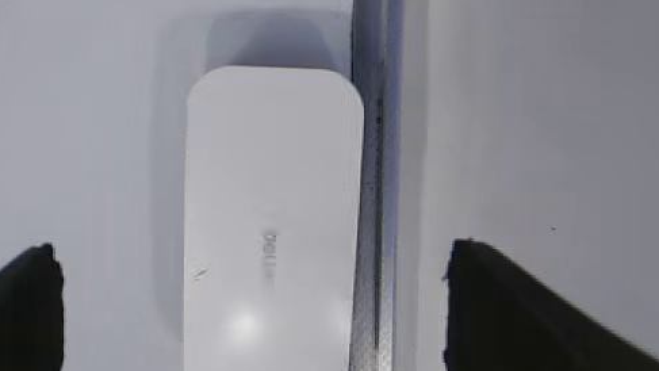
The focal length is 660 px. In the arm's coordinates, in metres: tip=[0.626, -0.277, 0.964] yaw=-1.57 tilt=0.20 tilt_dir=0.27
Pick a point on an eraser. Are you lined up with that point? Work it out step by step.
Eraser: at (267, 238)
Going straight down, the gripper lands at: (261, 140)
Error right in the picture: about 0.002 m
Error up in the picture: about -0.037 m
Picture right, in the arm's axes = (cos(yaw), sin(yaw)) = (cos(-1.57), sin(-1.57)) = (0.001, -1.000)
Picture up, in the arm's axes = (-sin(yaw), cos(yaw)) = (1.000, 0.001)
Move = error right * picture right + error up * picture up = 0.002 * (0.001, -1.000) + (-0.037) * (1.000, 0.001) = (-0.037, -0.002) m
New position = tip + move = (0.626, -0.277) + (-0.037, -0.002) = (0.589, -0.279) m
Length of the move = sqrt((-0.037)^2 + (-0.002)^2) = 0.037 m
Lined up (within 0.02 m)? 0.037 >= 0.02, so no
